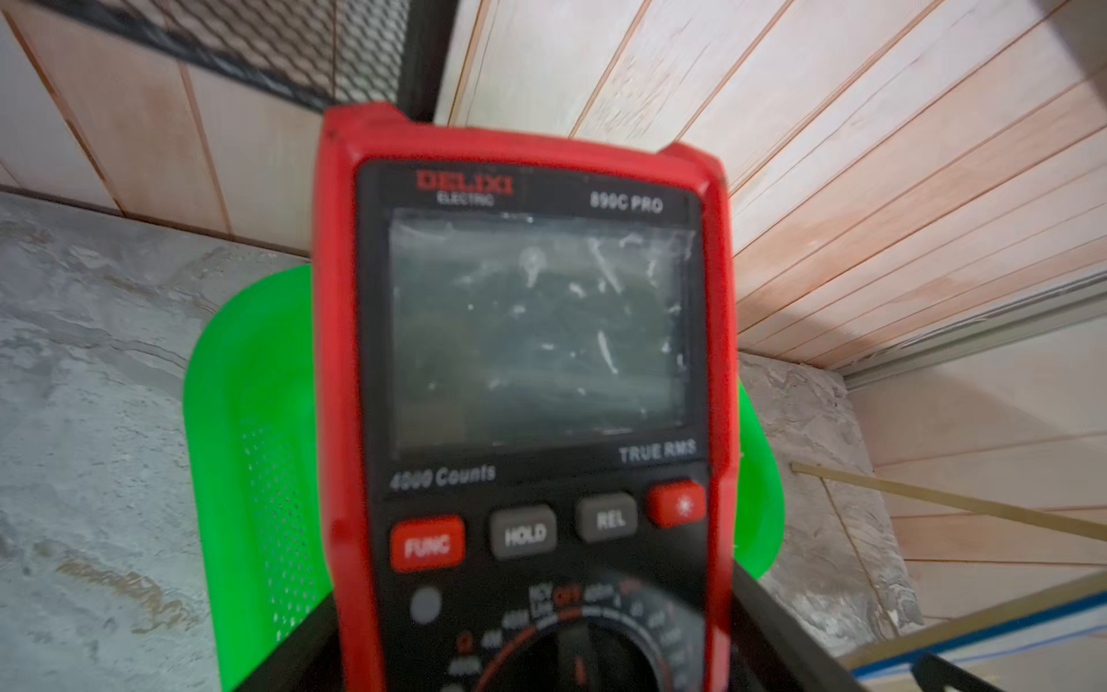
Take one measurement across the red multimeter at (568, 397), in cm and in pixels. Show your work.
Physical size ≈ 7.1 cm
Opposite edges: (316, 397), (737, 397)
Size in pixels = 737 - 316 = 421 px
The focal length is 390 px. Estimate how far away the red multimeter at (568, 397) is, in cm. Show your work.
Depth = focal length · physical size / size in pixels = 390 · 7.1 / 421 = 6.6 cm
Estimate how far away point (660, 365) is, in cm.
6.9
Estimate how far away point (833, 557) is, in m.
0.47
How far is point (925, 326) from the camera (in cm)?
52.9
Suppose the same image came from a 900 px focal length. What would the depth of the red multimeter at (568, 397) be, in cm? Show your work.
Depth = focal length · physical size / size in pixels = 900 · 7.1 / 421 = 15.2 cm
